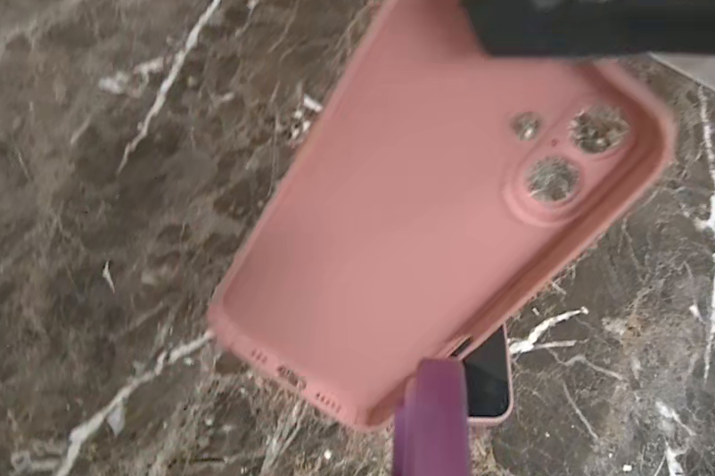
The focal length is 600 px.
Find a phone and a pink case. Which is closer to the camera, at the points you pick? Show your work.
Phone: at (494, 368), depth ~ 34.5 cm
Pink case: at (405, 245), depth ~ 17.6 cm
Compare the depths: 17.6 < 34.5
Answer: pink case
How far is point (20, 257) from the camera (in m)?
0.33
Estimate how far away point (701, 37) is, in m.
0.11
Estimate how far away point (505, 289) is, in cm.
18.2
